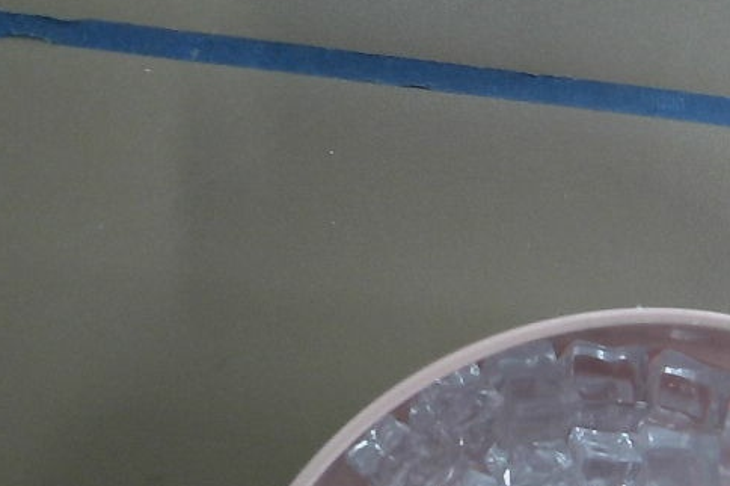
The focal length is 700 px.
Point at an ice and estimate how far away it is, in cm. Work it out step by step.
Location: (688, 391)
Edge pixels: (649, 383), (725, 402)
Apparent size = sqrt((725 - 649)**2 + (402 - 383)**2) = 78 px
True size ~ 2.3 cm
Depth = focal length * true size / apparent size = 700 * 2.3 / 78 = 20.6 cm
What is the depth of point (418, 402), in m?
0.197
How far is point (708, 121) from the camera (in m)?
0.251
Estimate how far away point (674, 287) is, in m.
0.257
